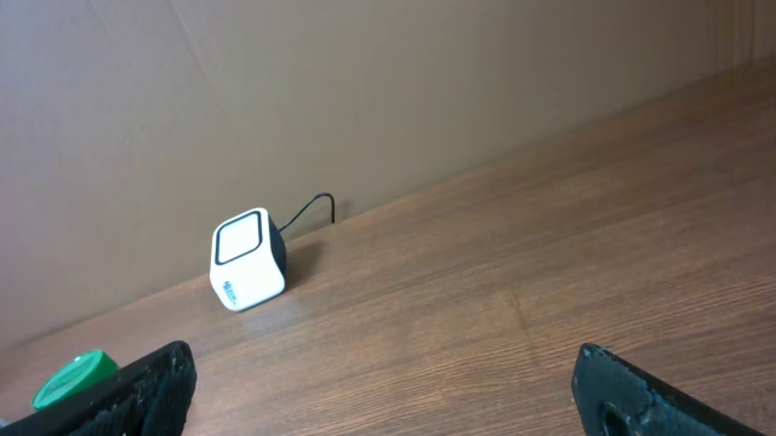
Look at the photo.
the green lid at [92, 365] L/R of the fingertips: Left
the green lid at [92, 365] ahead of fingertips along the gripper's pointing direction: 20.8 centimeters
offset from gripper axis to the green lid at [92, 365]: Left 28.3 centimeters / down 21.5 centimeters
